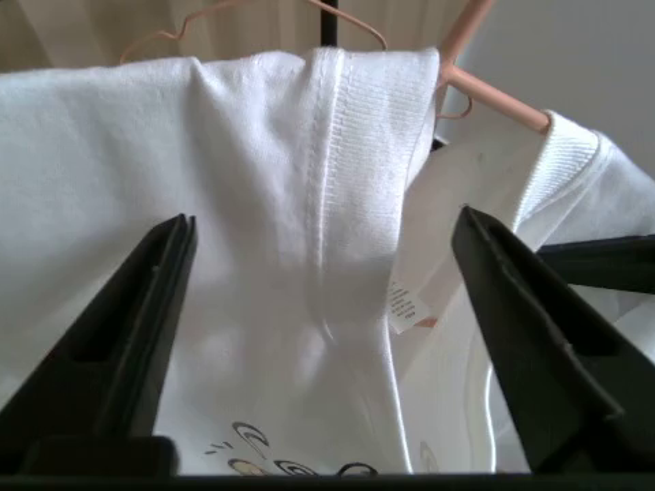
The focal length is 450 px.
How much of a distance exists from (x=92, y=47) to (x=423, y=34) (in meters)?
0.910

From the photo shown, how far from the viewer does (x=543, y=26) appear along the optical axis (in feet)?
4.108

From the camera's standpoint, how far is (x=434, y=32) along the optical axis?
1.267 meters

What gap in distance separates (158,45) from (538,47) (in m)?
1.072

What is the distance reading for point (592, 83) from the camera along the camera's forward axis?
1.260 meters

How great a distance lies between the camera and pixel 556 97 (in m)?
1.349

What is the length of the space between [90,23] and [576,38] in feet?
3.898

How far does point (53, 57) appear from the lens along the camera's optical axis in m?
0.606

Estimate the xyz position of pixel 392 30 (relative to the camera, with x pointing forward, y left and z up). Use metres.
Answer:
(1.123, -0.159, 0.540)

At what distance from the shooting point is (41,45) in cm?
58.7

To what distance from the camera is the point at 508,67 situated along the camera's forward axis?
139.0 centimetres

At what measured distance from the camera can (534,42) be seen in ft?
4.250

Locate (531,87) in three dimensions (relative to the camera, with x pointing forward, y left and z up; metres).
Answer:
(1.381, -0.610, 0.476)

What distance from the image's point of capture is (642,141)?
4.124 ft

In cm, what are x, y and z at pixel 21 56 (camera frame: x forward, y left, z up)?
(57.7, 42.8, 26.5)

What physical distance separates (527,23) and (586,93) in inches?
9.99
